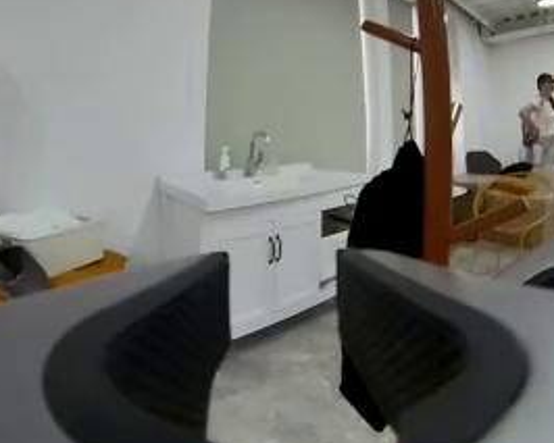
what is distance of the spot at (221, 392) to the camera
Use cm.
Roughly 126.0 centimeters.

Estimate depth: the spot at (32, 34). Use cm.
Estimated at 96.4 centimeters.

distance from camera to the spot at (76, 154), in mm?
1237 millimeters.

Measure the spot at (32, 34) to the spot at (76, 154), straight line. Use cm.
I get 55.9 centimeters.

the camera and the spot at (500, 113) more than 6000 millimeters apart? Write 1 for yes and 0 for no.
0

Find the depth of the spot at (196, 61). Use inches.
Depth: 56.3 inches.

